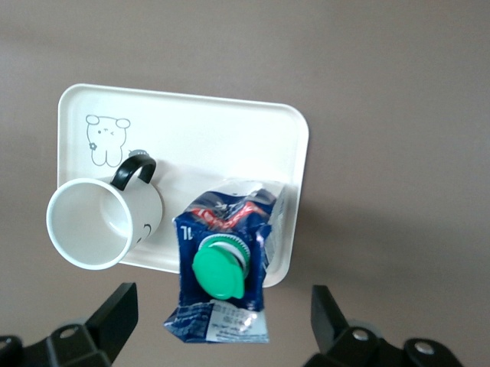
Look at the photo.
If the cup were nudged toward the picture's centre line, which way would it travel, right or left?
=> right
Do you disagree or agree: the gripper isn't to the right of the cup in the wrist camera image.
=> disagree
